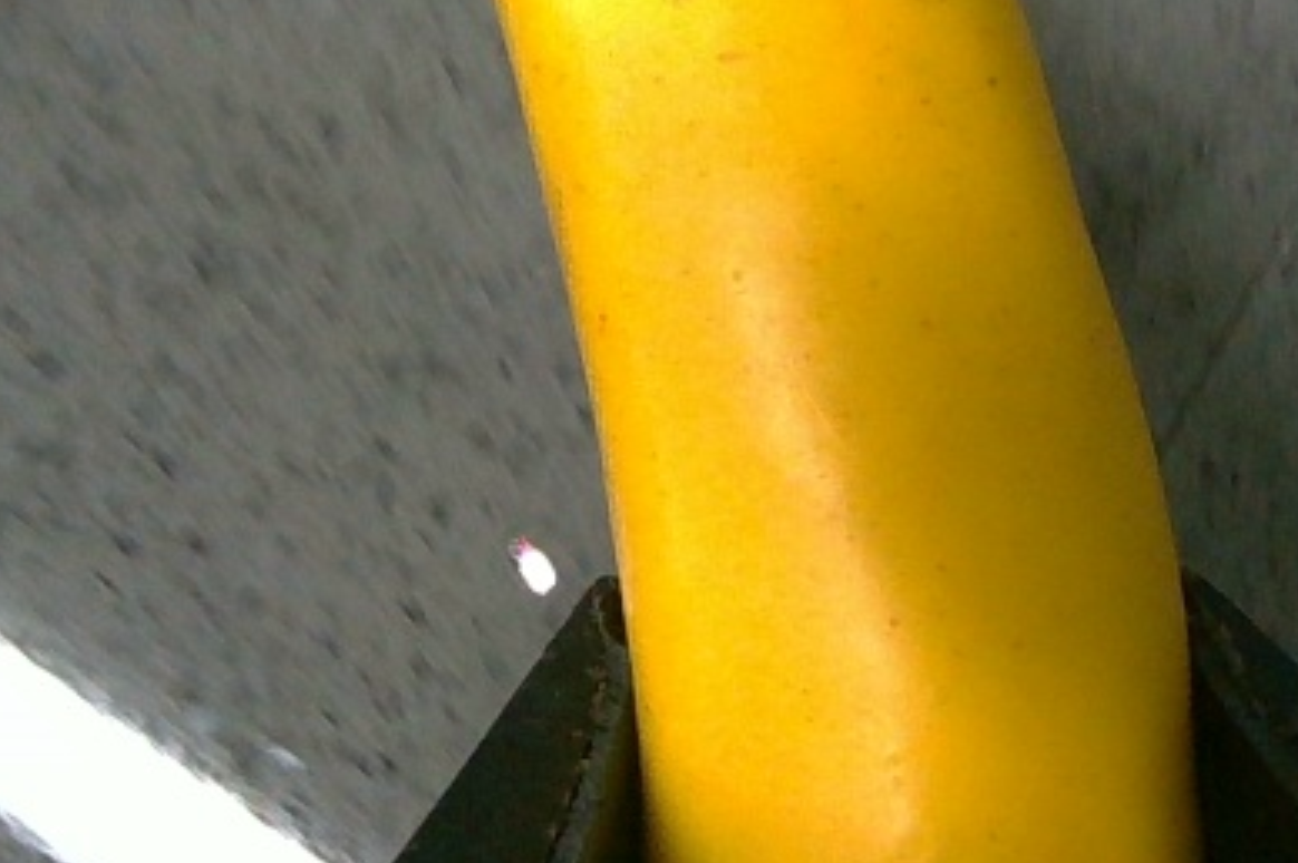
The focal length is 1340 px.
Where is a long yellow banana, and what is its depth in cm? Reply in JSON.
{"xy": [901, 573], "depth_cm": 7.3}
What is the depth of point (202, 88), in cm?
15.8
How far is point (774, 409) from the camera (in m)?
0.076
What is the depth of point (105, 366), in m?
0.150
